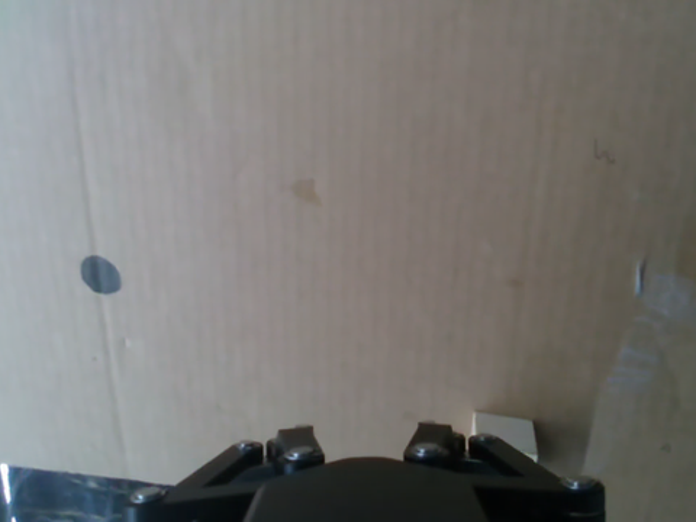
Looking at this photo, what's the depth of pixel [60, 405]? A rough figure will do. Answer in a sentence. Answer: It's 0.39 metres away.
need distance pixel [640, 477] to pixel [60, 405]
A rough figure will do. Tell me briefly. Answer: Just about 0.32 metres.
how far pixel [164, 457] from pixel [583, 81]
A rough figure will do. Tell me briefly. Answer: roughly 0.30 metres
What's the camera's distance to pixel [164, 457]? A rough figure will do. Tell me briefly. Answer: Around 0.39 metres.
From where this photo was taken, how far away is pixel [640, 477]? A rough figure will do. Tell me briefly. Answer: 0.34 metres or so.
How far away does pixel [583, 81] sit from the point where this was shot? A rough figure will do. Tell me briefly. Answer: Depth: 0.28 metres.
